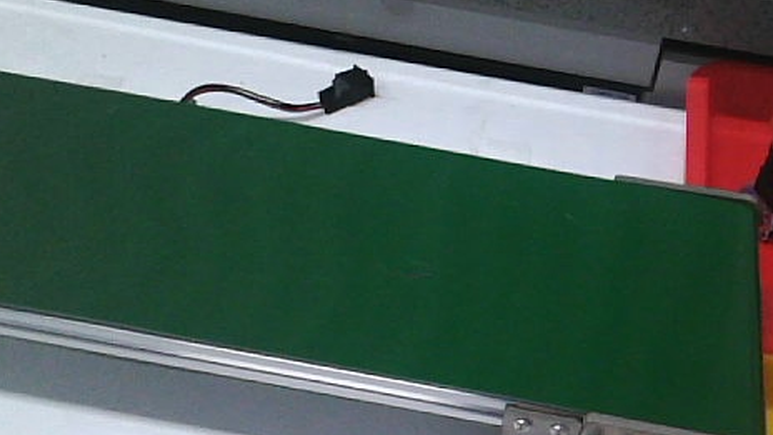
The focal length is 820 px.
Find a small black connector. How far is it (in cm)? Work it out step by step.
Pixel: (352, 85)
Endpoints: (320, 99), (371, 78)
Apparent size = sqrt((371 - 320)**2 + (99 - 78)**2) = 55 px
Physical size ~ 3.8 cm
Distance from the camera = focal length * physical size / apparent size = 820 * 3.8 / 55 = 56.7 cm
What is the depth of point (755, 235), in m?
0.42
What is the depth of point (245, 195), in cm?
40.2
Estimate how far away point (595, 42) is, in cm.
57.2
